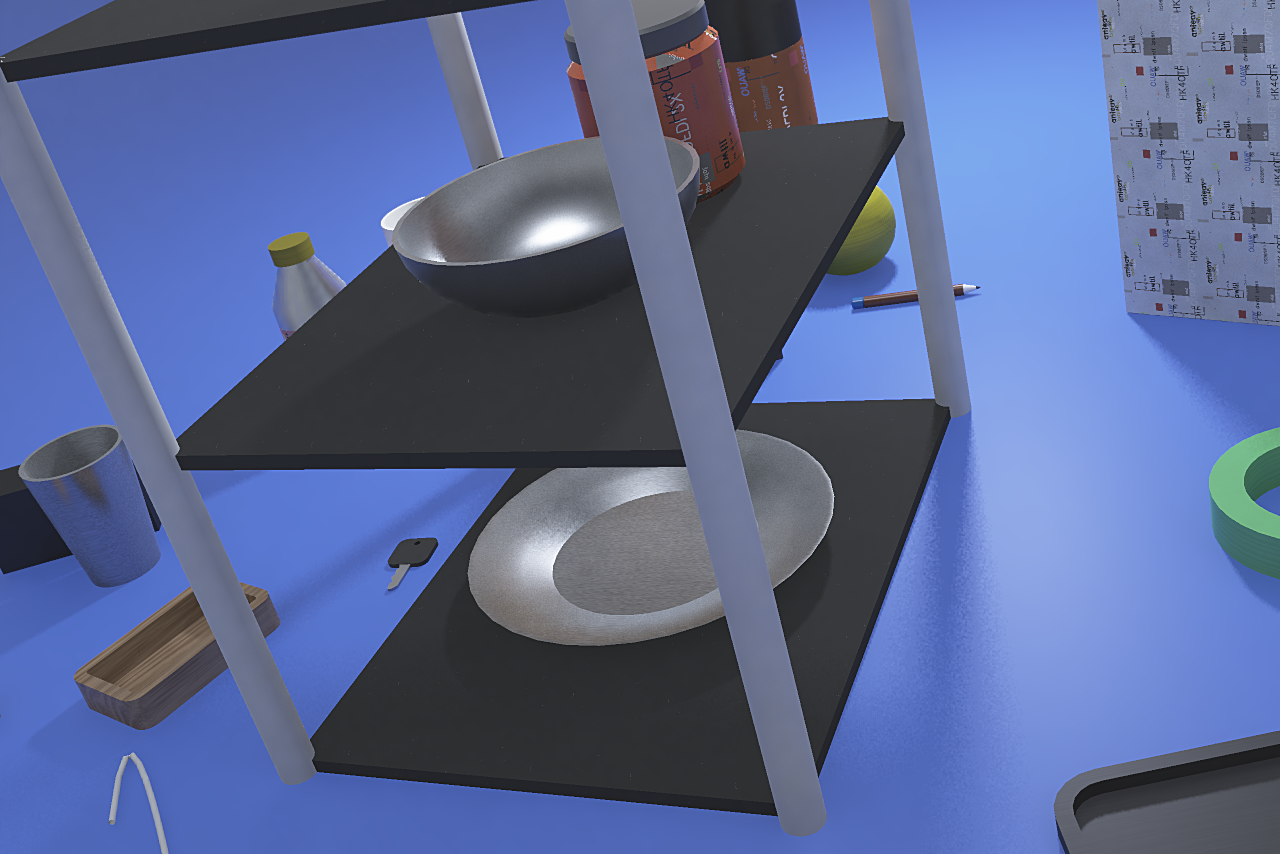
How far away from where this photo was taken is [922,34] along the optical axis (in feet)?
5.296

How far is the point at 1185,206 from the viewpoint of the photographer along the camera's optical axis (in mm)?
916

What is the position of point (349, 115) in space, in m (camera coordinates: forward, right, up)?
(1.895, -0.364, 0.390)

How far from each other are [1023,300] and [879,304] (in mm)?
100

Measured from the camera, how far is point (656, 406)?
1.997 feet

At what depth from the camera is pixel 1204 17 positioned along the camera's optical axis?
2.788ft

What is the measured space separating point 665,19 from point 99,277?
0.302 meters

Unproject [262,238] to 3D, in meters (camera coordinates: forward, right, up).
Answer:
(1.547, -0.386, 0.193)

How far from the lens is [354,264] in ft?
4.634

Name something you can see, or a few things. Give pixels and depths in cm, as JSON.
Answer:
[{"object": "cup", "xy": [95, 503], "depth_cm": 95.0}, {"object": "bowl", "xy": [530, 222], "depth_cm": 78.2}]

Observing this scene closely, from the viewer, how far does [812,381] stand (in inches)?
39.40

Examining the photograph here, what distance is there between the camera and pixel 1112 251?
1061 millimetres

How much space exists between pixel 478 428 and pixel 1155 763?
0.312 m

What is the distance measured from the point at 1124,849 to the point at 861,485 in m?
0.304

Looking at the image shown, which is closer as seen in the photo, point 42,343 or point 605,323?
point 605,323

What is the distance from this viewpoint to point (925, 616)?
75.9 centimetres

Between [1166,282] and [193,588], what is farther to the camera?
[1166,282]

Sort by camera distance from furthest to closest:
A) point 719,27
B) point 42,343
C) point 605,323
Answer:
point 42,343
point 719,27
point 605,323
